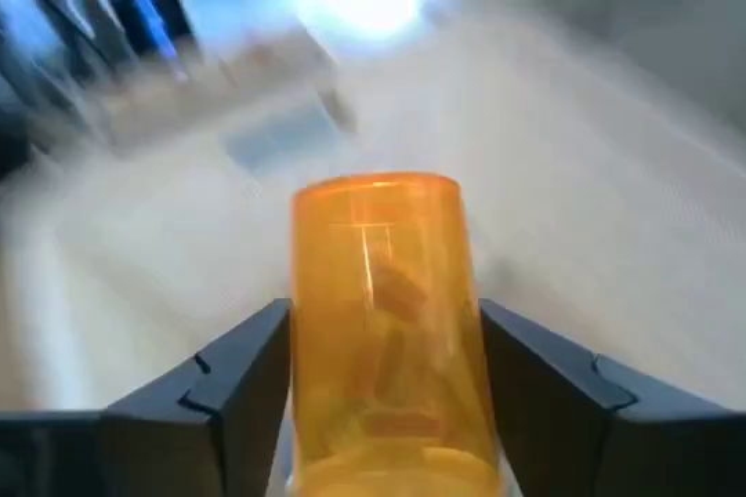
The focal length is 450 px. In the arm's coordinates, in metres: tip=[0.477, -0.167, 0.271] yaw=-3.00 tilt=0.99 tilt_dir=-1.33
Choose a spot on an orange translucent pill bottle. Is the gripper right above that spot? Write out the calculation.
Orange translucent pill bottle: at (383, 276)
Where the gripper would land: (393, 326)
Error right in the image ≈ -0.001 m
Error up in the image ≈ 0.000 m
Image right, in the arm's axes = (cos(yaw), sin(yaw)) = (cos(-3.00), sin(-3.00)) = (-0.990, -0.141)
Image up, in the arm's axes = (-sin(yaw), cos(yaw)) = (0.141, -0.990)
Move = error right × image right + error up × image up = -0.001 × (-0.990, -0.141) + 0.000 × (0.141, -0.990) = (0.001, 0.000) m
Goal = tip + move = (0.477, -0.167) + (0.001, 0.000) = (0.478, -0.167) m
Distance to move = √(0.001² + 0.000²) = 0.001 m
Lined up (within 0.02 m)? 0.001 < 0.02, so yes
